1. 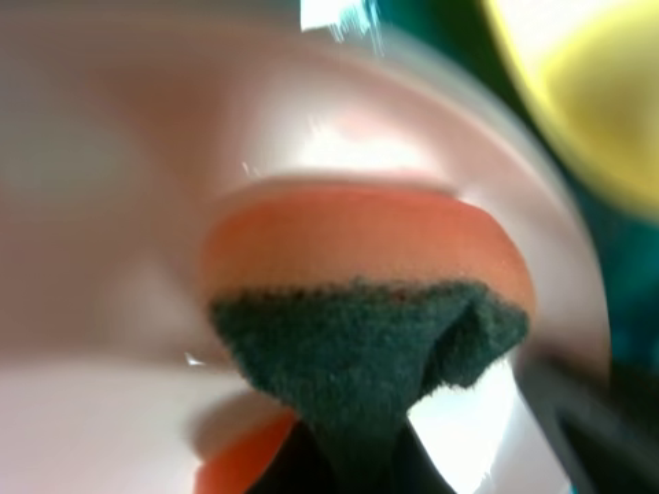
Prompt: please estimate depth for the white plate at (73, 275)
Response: roughly 7.6 centimeters

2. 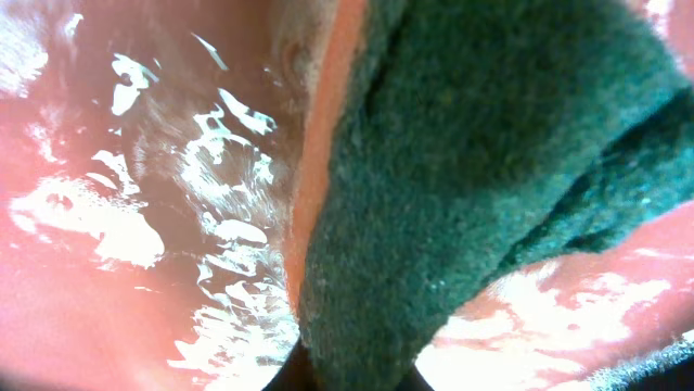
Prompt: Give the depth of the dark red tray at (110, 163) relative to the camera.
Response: roughly 7.4 centimeters

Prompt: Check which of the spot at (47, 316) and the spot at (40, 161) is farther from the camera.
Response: the spot at (47, 316)

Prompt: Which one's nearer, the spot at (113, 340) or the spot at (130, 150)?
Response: the spot at (130, 150)

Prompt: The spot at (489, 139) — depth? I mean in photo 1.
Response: roughly 8.5 centimeters

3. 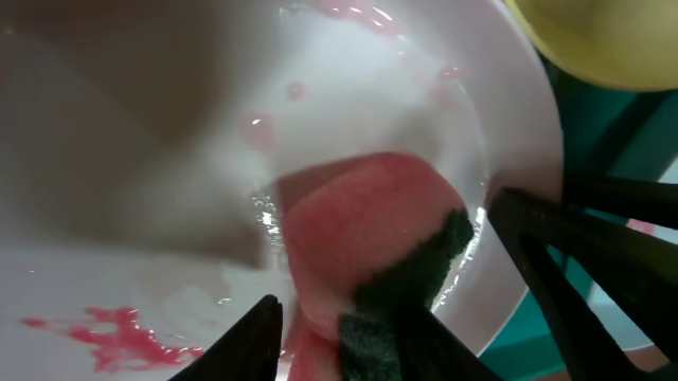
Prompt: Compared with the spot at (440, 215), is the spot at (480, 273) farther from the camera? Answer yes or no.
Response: yes

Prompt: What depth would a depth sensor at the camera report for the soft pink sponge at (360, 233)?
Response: roughly 8.9 centimeters

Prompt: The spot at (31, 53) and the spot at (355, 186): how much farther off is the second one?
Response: roughly 3.0 centimeters

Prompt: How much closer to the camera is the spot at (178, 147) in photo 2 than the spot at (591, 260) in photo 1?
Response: 4.2 centimeters

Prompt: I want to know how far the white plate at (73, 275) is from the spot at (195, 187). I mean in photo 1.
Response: roughly 2.5 centimeters

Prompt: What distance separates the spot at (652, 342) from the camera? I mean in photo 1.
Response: roughly 13.1 centimeters

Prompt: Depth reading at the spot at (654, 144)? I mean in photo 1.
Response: roughly 9.7 centimeters

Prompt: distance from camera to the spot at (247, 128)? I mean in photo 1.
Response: roughly 7.3 centimeters

